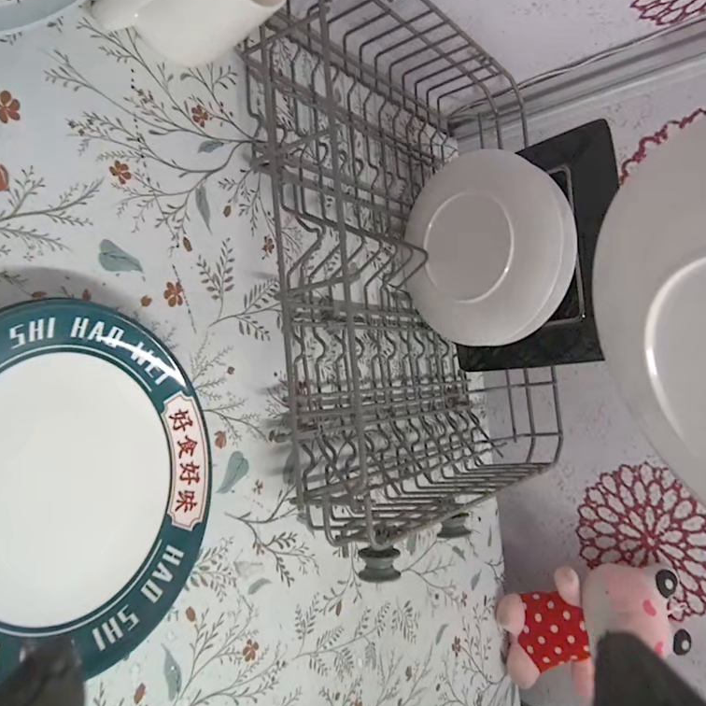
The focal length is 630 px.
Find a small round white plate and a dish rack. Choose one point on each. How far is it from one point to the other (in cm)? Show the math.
Small round white plate: at (489, 223), depth ≈ 59.3 cm
Dish rack: at (377, 91), depth ≈ 63.6 cm
Gap across the image ≈ 16.8 cm
Depth gap = 63.6 − 59.3 = 4.3 cm
Distance = √(gap across the image² + depth gap²) = √(16.8² + 4.3²) = 17.3 cm
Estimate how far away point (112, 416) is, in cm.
34.9
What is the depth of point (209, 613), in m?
0.397
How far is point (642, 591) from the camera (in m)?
0.682
